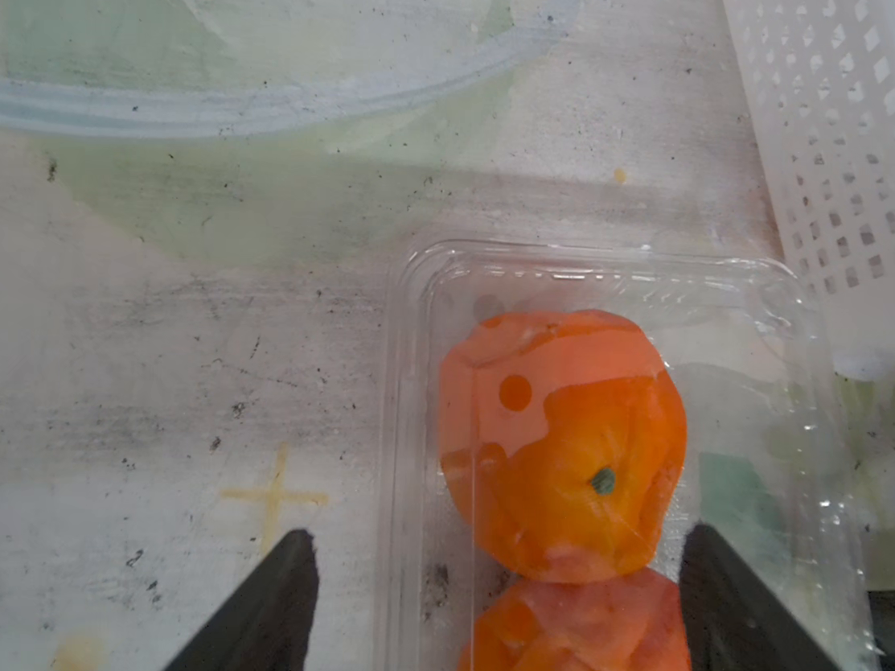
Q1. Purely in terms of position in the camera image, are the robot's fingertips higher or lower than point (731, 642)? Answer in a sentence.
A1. The robot's fingertips are higher in the camera image.

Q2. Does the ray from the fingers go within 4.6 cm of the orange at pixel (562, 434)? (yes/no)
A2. Yes

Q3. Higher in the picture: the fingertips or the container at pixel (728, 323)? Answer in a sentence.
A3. The container at pixel (728, 323) is higher in the picture.

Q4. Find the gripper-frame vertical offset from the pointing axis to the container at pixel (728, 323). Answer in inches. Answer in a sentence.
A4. The up/down move of the end effector in its own frame that lines it up with the container at pixel (728, 323) is 1.5 in down.

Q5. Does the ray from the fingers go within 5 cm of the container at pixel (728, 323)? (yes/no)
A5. No

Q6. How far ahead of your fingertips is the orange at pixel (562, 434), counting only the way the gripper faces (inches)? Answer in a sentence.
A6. Along where the gripper points, the separation between its tips and the orange at pixel (562, 434) is 1.8 in.

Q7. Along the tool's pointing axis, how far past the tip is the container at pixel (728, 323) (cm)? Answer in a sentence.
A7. The gripper's remaining advance to be level with the container at pixel (728, 323) is 12.9 cm.

